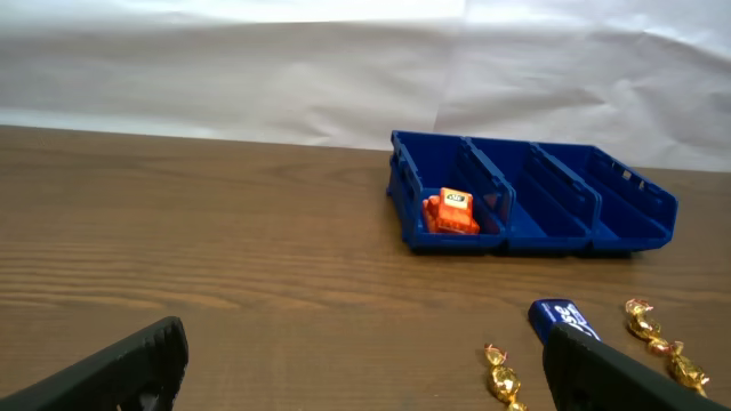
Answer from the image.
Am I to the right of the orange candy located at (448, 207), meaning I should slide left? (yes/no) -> no
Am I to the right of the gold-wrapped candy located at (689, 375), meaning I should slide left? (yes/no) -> no
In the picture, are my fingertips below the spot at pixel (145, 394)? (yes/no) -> No.
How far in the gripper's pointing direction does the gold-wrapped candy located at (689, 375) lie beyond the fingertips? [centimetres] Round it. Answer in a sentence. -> Moving straight along its axis, the tool tip reaches the level of the gold-wrapped candy located at (689, 375) after 15 cm.
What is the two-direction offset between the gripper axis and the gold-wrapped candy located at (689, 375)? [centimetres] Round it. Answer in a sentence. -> Move the gripper 25 cm to the right and 17 cm down.
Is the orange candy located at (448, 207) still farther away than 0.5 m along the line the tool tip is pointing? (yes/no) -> no
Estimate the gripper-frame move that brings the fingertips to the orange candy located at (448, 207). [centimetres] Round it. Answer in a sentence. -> Shift 8 cm to the right, 10 cm down and 29 cm forward.
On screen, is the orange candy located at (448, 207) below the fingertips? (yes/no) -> No.
